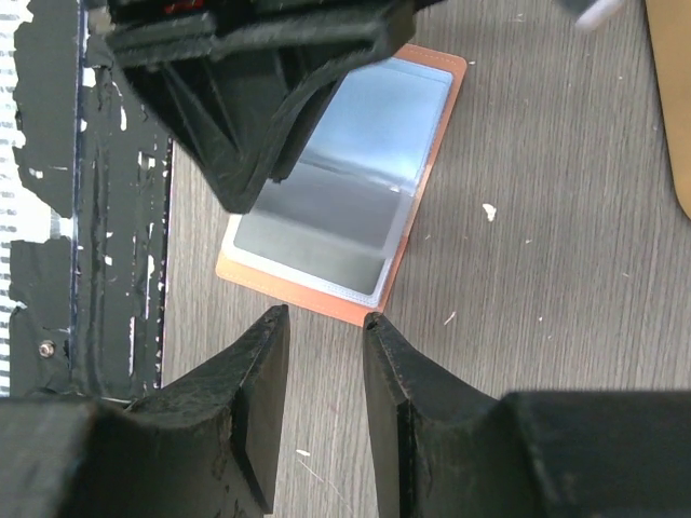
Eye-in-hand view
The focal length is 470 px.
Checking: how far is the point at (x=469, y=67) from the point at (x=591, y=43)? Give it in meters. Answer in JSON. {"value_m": 0.064}
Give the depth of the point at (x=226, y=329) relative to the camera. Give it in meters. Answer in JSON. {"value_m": 0.288}
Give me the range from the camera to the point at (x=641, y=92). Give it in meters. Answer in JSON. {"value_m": 0.252}
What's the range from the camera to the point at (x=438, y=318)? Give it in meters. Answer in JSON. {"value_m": 0.273}
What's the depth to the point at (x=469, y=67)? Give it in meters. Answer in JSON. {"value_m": 0.261}
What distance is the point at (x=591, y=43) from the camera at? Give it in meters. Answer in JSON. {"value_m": 0.253}
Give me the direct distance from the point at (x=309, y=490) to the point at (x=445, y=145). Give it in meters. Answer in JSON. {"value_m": 0.226}
